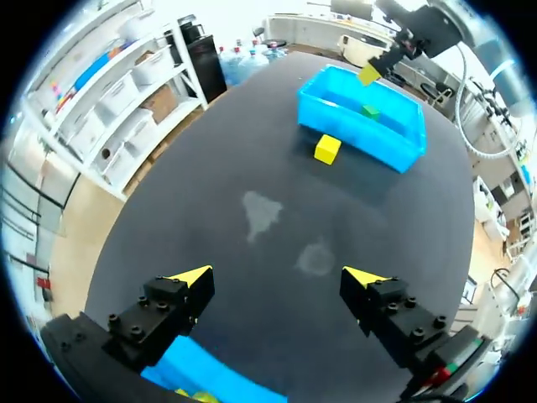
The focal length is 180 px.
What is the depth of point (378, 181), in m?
0.255
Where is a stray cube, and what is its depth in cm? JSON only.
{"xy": [327, 149], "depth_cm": 24.7}
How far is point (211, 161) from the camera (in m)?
0.286
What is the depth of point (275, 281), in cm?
21.0
